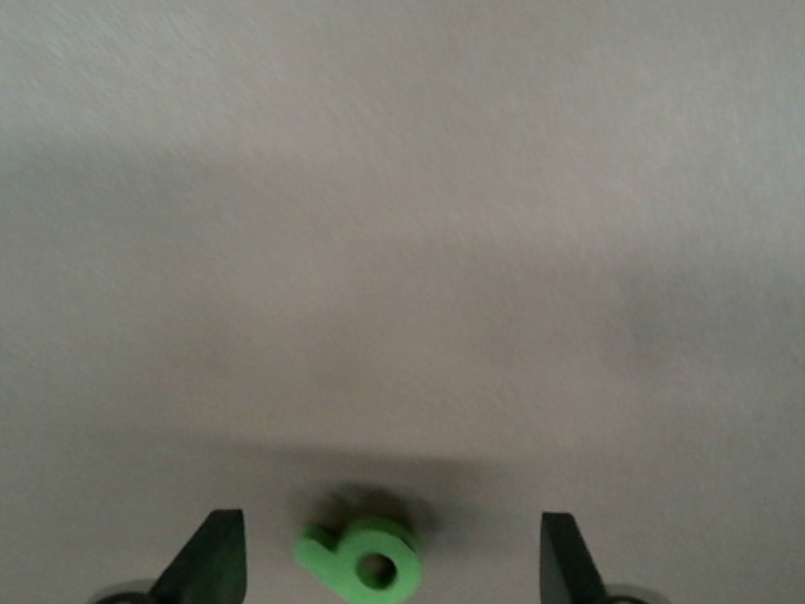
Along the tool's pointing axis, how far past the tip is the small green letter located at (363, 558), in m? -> 0.013 m
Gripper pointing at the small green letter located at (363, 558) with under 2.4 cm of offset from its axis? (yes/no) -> yes
